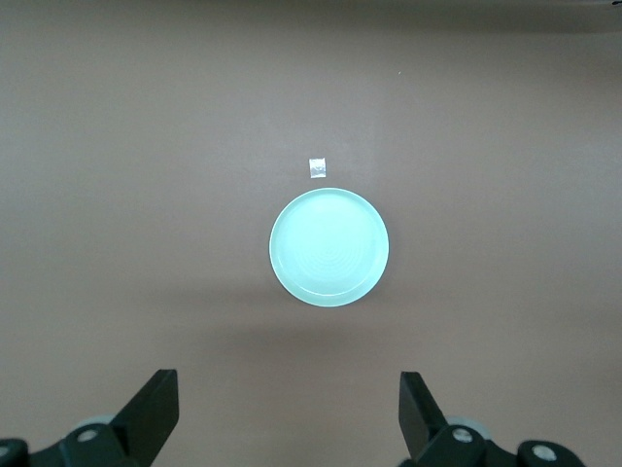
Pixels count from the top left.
1. From where this photo was taken, how far away is pixel (x=431, y=378)? Give it in millimeters. No need to be exact.
623 mm
2. In this picture, how far from the camera is pixel (x=512, y=186)? Give it in millimeters. No need to be exact.
606 mm
3. Estimate depth: pixel (x=206, y=359). Give it in millimeters. No need to be exact.
602 mm
4. Q: distance between pixel (x=431, y=378) and pixel (x=64, y=290)? Give it in millimeters. No need to be exact.
604 mm
